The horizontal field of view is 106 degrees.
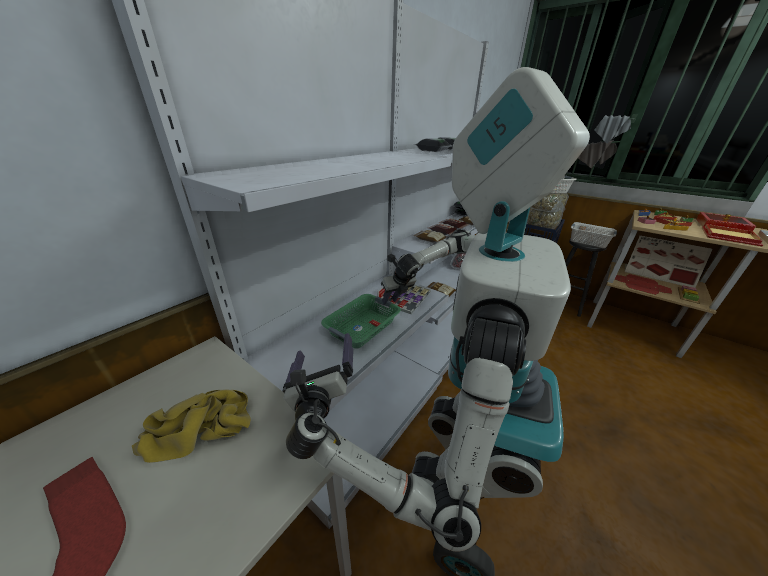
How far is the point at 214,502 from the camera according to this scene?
0.571 meters

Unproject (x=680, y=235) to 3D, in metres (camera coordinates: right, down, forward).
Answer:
(1.864, -0.330, 1.835)

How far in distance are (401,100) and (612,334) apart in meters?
2.350

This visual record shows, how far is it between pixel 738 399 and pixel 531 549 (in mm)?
1762

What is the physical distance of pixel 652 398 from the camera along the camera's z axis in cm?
179.1

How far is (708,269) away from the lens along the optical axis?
2.171 meters

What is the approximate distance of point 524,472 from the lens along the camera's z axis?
2.352 ft

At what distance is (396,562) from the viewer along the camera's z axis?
1.108 m

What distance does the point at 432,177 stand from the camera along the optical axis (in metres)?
1.738

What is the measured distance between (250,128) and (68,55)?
353mm

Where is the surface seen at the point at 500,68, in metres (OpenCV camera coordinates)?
(0.857, -1.615, 2.148)

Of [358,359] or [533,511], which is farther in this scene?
[533,511]

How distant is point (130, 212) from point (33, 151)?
183 millimetres

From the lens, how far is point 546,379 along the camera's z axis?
886mm

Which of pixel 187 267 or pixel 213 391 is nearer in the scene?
pixel 213 391

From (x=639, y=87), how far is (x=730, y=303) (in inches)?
69.31

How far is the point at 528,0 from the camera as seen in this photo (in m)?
2.155

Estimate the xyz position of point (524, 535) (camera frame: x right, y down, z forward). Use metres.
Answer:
(0.571, 1.007, 1.187)

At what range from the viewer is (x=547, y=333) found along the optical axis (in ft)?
1.853

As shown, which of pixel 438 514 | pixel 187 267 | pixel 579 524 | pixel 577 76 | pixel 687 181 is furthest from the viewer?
pixel 577 76

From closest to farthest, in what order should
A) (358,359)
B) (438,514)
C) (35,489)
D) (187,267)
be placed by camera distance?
(438,514)
(35,489)
(187,267)
(358,359)

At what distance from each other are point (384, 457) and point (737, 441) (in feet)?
6.194

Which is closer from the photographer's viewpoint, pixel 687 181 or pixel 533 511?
pixel 533 511
